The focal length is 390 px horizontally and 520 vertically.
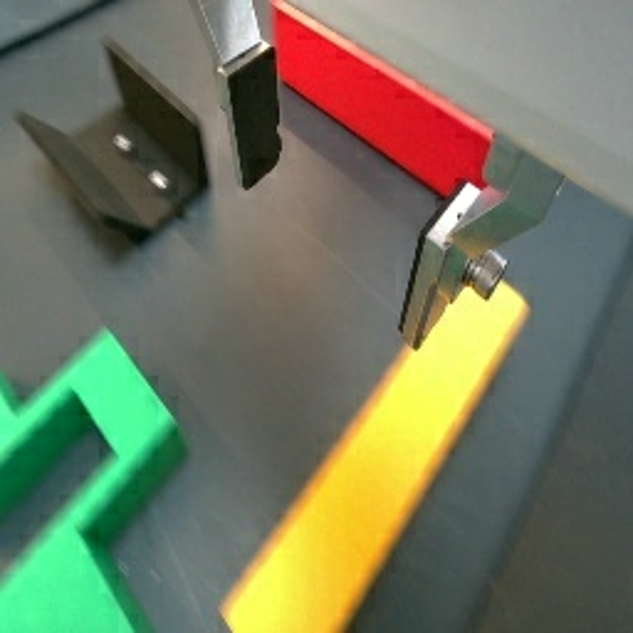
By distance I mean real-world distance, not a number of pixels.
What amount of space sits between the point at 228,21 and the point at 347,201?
19.0 centimetres

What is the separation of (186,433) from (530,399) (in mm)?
210

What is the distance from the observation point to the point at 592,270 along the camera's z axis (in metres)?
0.285

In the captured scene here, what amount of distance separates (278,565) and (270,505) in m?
0.047

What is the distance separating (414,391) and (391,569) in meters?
0.069

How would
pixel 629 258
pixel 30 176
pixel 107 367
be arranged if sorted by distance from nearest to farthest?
pixel 107 367 < pixel 629 258 < pixel 30 176

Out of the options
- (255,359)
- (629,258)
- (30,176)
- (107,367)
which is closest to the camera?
(107,367)

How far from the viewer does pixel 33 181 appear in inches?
12.28

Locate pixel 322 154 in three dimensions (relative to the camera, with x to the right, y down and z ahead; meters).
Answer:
(0.011, -0.105, 0.334)

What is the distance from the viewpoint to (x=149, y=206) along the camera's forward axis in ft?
0.970

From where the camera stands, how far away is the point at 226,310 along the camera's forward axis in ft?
0.860

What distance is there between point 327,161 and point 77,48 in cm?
28.9

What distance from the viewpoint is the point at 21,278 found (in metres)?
0.271

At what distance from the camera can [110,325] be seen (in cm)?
25.6

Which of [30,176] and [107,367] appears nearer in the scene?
[107,367]

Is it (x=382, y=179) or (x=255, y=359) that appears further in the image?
(x=382, y=179)

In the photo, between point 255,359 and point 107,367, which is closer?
point 107,367

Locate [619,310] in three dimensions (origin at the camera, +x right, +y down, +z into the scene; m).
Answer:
(0.209, -0.003, 0.258)

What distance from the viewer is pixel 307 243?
289mm

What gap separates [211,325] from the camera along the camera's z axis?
0.257 m

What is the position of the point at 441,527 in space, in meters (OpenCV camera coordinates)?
(0.071, 0.085, 0.206)

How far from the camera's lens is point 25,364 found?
0.242 meters

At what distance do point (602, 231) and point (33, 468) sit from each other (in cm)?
40.9
